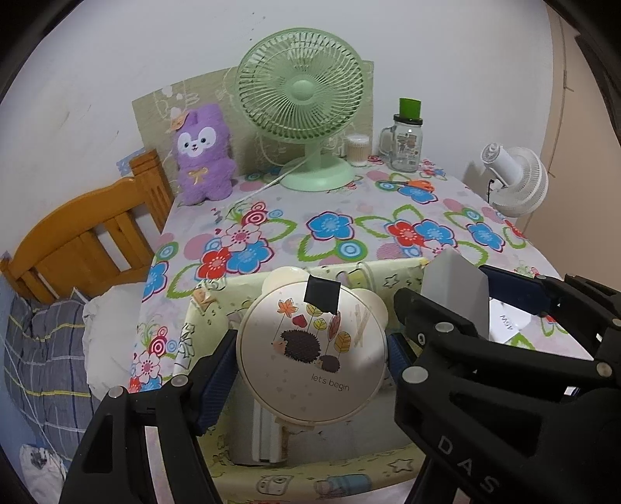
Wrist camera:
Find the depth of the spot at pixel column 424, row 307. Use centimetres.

9.6 centimetres.

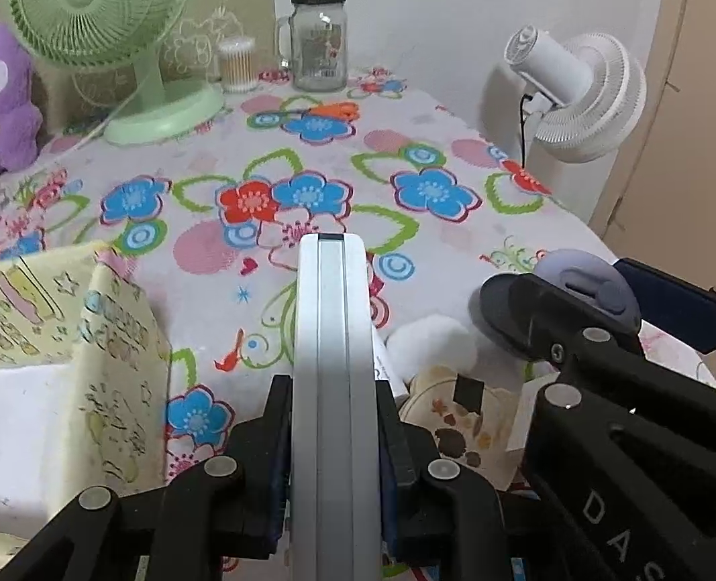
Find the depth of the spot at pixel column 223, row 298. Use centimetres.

28.1 centimetres.

